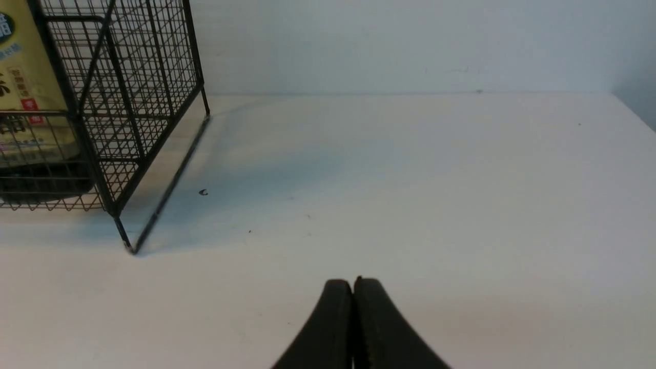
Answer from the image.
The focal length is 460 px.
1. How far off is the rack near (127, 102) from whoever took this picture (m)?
0.37 m
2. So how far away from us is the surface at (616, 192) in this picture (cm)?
41 cm
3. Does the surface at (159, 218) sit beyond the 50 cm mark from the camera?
no
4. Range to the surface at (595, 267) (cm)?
34 cm
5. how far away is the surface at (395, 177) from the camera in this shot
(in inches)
17 in
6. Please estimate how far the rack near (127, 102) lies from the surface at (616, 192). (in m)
0.42 m
